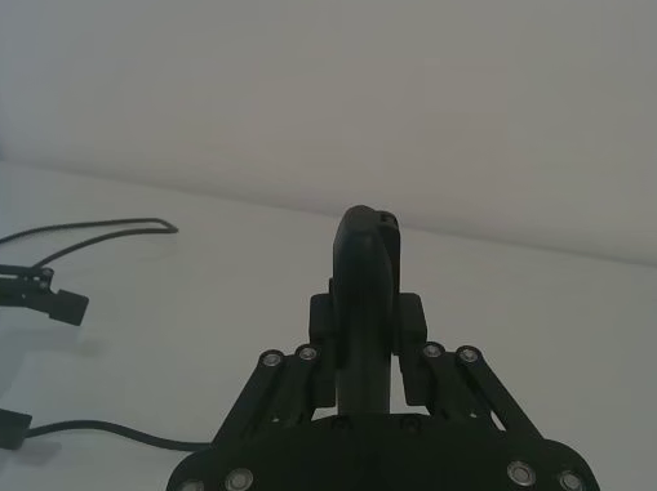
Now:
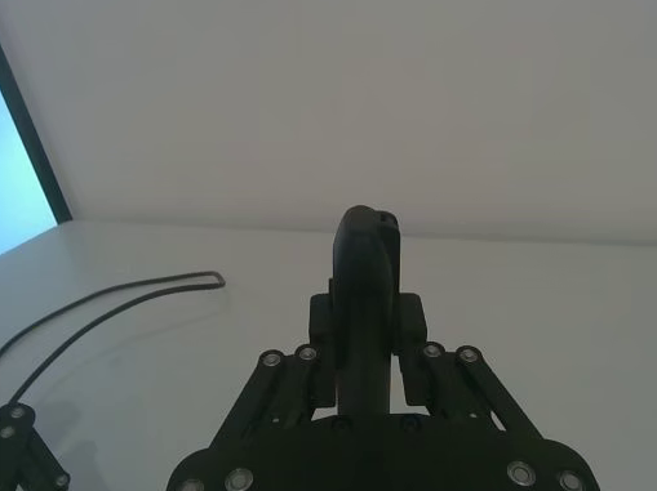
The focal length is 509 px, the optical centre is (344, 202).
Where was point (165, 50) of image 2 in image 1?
[124, 1]
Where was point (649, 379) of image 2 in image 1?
[537, 357]
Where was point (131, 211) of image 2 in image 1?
[60, 159]
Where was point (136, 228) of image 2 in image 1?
[66, 176]
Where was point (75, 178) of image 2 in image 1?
[2, 116]
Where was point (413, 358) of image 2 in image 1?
on the gripper
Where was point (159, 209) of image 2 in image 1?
[93, 160]
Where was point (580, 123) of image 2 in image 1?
[508, 134]
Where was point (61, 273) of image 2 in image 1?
out of view
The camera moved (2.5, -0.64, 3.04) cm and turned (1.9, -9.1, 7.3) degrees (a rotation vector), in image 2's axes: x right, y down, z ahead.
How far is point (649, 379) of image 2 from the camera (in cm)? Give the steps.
In image 1: (537, 357)
Lens distortion: small
Corrected for the turn = (537, 357) rotated by (-1.9, 9.1, -7.3) degrees = (661, 355)
Shift in y = 355 - 379 = -24 px
Pixels from centre = 355 - 202 = 153 px
Depth = (focal length * move down - pixels from centre * move ahead) / shift = (509 * (-0.64) - 153 * 3.04) / (-24) = (-325.76 - 465.12) / (-24) = -790.88 / (-24) = 33.0 cm
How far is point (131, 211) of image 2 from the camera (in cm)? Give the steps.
In image 1: (60, 159)
Lens distortion: small
Corrected for the turn = (60, 159) rotated by (-1.9, 9.1, -7.3) degrees = (156, 207)
Shift in x = 156 - 131 = 25 px
Pixels from centre = 156 - 344 = -188 px
Depth = (focal length * move right - pixels from centre * move ahead) / shift = (509 * 2.5 - (-188) * 3.04) / 25 = (1272.5 - (-571.52)) / 25 = 1844.02 / 25 = 73.8 cm
